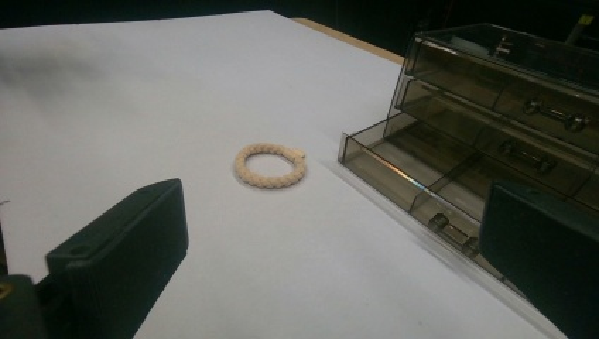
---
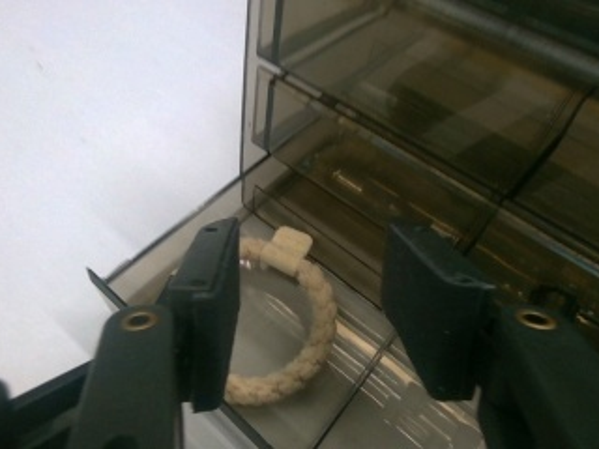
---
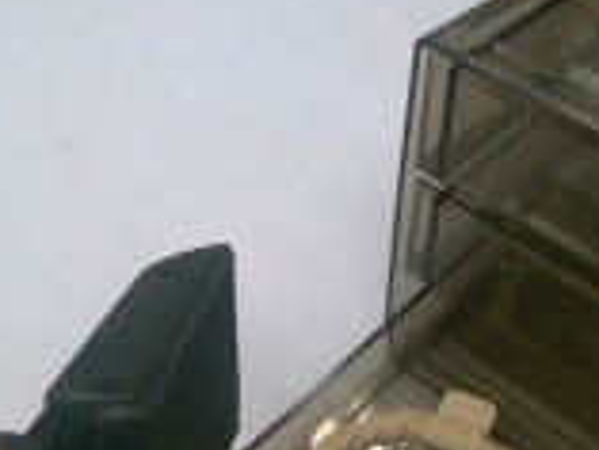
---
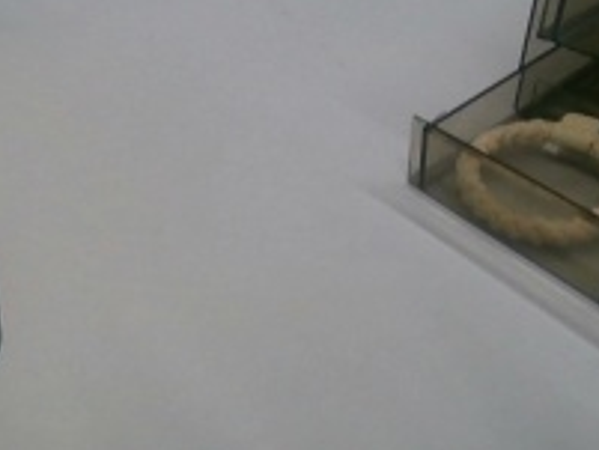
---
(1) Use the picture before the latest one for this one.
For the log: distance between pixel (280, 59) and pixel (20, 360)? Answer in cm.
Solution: 17 centimeters.
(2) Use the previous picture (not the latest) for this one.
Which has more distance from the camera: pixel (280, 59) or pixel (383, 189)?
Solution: Pixel (280, 59).
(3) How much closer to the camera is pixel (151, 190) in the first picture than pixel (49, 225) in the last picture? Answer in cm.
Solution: 15 centimeters.
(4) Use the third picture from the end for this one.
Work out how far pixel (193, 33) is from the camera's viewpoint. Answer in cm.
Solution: 25 centimeters.
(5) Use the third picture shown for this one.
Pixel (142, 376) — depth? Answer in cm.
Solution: 7 centimeters.
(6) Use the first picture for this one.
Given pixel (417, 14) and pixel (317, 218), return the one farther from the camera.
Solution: Pixel (417, 14).
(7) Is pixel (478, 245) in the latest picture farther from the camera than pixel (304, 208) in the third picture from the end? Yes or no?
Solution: Yes.
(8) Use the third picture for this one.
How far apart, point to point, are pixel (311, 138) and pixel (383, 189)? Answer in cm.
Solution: 4 centimeters.
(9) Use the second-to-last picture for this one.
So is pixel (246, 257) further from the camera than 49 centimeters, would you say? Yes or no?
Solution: No.
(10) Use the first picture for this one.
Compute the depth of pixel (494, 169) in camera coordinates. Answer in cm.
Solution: 24 centimeters.
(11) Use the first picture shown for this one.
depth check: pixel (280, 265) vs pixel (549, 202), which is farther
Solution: Pixel (280, 265).
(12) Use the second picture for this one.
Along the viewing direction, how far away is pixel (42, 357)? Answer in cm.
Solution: 12 centimeters.
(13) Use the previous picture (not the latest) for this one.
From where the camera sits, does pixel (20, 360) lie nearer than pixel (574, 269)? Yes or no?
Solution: No.
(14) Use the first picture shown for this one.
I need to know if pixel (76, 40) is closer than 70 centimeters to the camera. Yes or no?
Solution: Yes.
